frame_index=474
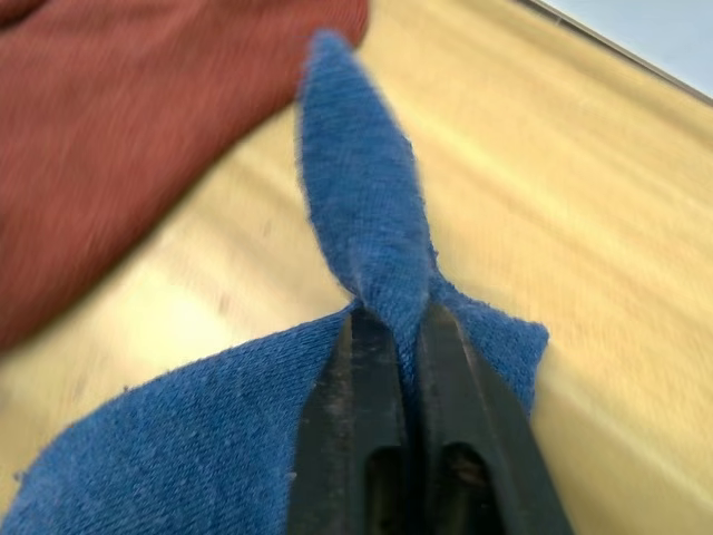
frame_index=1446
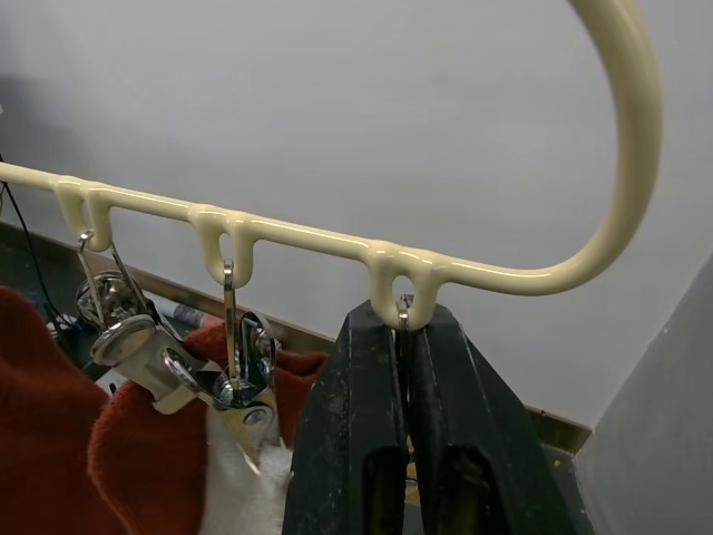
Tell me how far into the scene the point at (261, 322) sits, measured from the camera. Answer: Roughly 109 millimeters
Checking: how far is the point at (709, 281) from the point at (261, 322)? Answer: Roughly 824 millimeters
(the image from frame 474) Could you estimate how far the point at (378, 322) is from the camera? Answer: Roughly 88 millimeters
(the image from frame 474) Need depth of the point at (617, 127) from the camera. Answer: Roughly 142 millimeters
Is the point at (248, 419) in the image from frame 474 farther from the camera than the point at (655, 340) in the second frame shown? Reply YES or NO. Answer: NO
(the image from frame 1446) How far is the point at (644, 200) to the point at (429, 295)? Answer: Roughly 38 millimeters
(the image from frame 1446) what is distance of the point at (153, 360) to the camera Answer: Roughly 98 millimeters
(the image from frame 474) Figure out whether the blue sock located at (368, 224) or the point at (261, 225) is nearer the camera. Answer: The blue sock located at (368, 224)
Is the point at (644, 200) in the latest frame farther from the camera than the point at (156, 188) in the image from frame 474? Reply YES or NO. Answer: NO
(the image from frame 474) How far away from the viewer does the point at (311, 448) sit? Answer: Roughly 61 millimeters
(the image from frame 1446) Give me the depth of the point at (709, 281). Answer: Roughly 684 millimeters
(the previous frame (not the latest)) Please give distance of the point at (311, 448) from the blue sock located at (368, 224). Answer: Roughly 49 millimeters
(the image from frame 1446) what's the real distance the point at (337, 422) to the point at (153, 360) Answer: Roughly 56 millimeters
